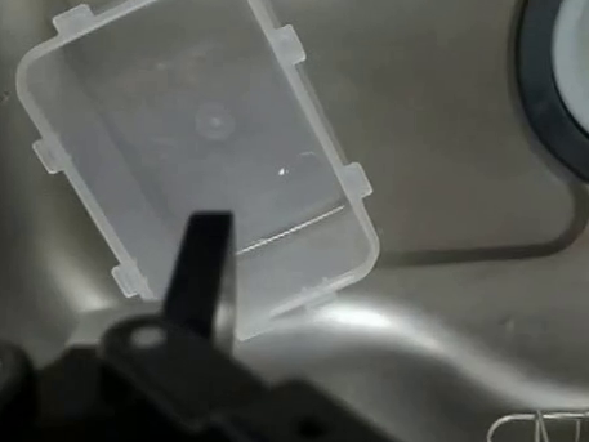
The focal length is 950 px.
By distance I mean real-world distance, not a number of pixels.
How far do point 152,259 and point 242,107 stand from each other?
0.356ft

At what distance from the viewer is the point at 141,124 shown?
0.528 meters

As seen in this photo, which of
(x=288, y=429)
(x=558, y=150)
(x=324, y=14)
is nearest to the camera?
(x=288, y=429)

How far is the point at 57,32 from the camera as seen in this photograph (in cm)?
50.5

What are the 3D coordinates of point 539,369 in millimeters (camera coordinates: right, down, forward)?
(153, 92, 594)

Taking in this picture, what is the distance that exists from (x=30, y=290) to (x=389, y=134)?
223 mm

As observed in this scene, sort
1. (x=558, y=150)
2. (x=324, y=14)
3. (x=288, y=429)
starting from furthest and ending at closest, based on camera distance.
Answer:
(x=558, y=150), (x=324, y=14), (x=288, y=429)

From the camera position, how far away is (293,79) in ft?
1.696

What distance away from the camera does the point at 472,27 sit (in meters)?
0.506

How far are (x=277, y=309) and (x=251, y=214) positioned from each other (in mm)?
62

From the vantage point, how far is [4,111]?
513 millimetres

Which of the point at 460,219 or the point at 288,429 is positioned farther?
the point at 460,219

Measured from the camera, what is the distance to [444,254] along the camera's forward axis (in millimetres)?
568

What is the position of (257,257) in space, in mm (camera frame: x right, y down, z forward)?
(-22, 21, 563)

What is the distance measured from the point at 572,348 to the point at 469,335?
0.066 meters

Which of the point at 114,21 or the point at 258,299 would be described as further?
the point at 258,299

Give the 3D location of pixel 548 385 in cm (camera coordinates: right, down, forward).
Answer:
(15.8, 10.2, 59.5)

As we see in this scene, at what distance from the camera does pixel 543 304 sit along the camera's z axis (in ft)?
1.908

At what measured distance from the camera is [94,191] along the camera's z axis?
544 mm

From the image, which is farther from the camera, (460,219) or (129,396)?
(460,219)

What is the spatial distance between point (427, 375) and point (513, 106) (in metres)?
0.172

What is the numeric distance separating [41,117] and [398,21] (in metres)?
0.202

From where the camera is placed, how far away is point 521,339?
58.9 centimetres
